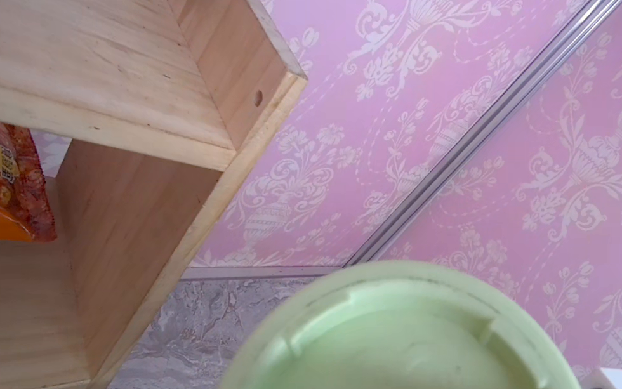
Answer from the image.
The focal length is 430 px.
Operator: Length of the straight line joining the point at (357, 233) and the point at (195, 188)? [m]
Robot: about 0.727 m
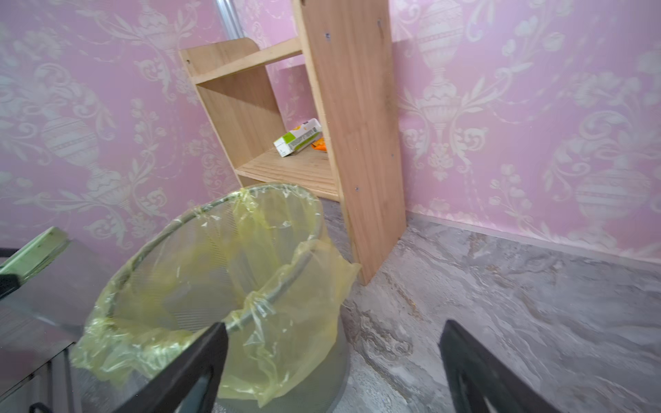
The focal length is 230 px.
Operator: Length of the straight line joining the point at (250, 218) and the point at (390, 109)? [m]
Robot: about 0.314 m
